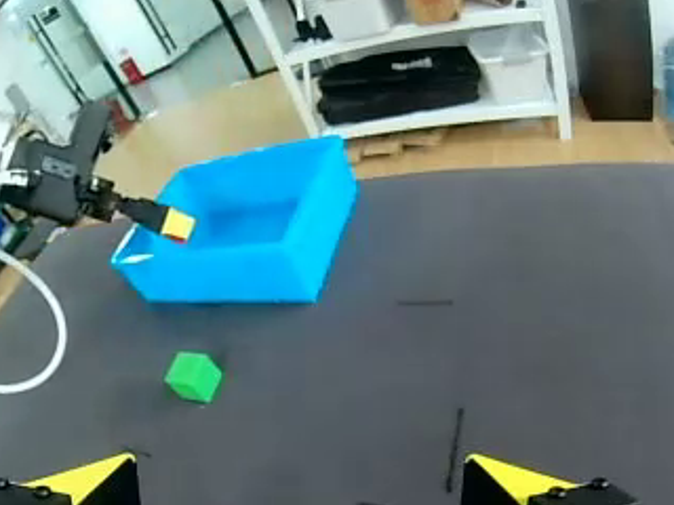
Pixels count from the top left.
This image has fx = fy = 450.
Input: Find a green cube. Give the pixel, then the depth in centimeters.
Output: (192,375), 33.6cm
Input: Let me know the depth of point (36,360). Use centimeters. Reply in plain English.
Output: Maybe 48.0cm.
